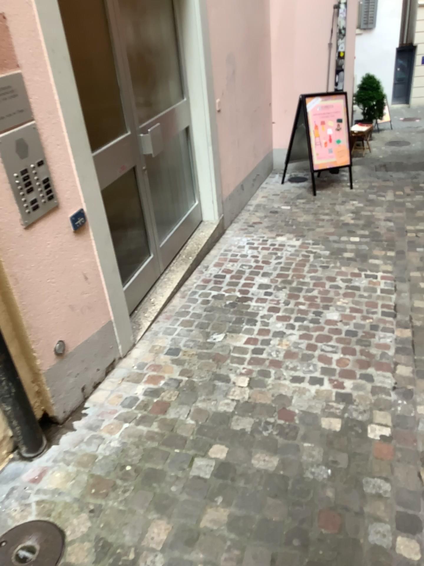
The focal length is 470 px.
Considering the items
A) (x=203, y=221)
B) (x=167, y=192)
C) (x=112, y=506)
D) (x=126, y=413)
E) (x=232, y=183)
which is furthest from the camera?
(x=232, y=183)

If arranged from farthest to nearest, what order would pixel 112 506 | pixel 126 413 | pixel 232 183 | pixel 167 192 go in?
1. pixel 232 183
2. pixel 167 192
3. pixel 126 413
4. pixel 112 506

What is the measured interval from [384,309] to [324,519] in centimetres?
174

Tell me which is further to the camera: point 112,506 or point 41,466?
point 41,466

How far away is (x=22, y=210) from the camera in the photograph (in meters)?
1.84

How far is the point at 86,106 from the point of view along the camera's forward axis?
224cm

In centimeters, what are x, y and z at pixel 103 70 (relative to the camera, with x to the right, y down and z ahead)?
(-58, -111, 251)

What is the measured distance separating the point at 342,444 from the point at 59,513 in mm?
1179

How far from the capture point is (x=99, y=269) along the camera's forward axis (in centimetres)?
243

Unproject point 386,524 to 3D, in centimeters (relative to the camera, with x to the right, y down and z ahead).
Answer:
(63, 89, 167)

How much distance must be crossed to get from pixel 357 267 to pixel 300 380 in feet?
5.19

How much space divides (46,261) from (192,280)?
177 centimetres

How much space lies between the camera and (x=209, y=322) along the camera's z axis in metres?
3.09

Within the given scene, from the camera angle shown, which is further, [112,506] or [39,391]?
[39,391]

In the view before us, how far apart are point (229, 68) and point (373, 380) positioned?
331 centimetres

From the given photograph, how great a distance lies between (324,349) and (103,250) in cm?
138

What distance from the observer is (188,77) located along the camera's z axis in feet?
12.4

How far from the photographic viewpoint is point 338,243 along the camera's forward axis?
423cm

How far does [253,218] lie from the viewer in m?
4.88

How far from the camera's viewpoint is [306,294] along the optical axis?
11.1ft

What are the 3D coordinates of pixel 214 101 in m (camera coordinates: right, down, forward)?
(0.03, -1.53, 4.08)

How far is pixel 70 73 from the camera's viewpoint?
203 cm

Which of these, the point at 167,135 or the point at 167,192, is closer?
the point at 167,135
